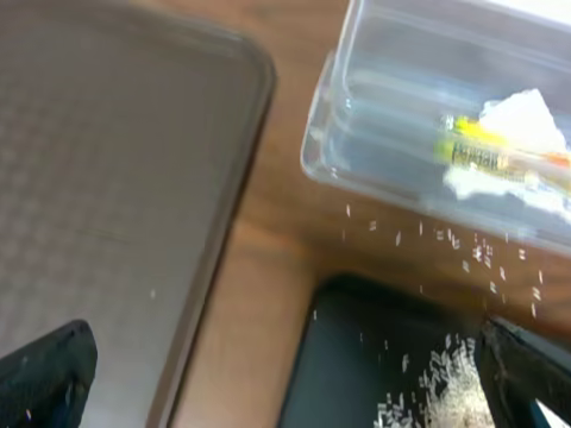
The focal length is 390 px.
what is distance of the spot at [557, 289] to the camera In this image, the depth of the spot at [557, 289] is roughly 32.7 cm.
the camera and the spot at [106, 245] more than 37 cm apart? Nope.
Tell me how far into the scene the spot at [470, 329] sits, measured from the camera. The spot at [470, 329] is at a depth of 30.4 cm.
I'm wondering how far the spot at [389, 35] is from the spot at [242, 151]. Measured in 3D, the distance from the spot at [242, 151] to the spot at [389, 35] is 20.4 cm.
